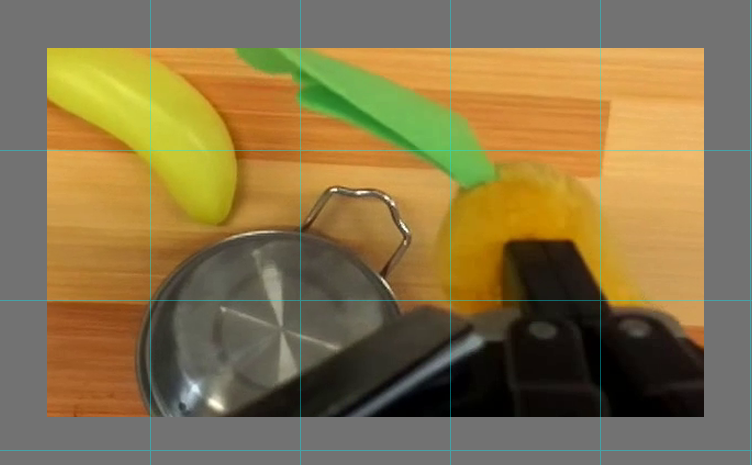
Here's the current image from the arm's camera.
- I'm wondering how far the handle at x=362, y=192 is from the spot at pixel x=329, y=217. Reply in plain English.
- Looks like 1.7 cm.
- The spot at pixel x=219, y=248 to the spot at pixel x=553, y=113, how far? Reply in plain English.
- ~13.8 cm
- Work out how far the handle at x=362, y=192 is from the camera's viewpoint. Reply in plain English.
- Roughly 31.8 cm from the viewpoint.
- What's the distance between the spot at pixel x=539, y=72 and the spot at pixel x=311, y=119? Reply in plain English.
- Estimated: 9.1 cm.
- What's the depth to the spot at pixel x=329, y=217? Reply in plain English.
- 32.3 cm, roughly.
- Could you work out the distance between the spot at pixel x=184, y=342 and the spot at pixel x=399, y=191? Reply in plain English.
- The distance is about 10.0 cm.
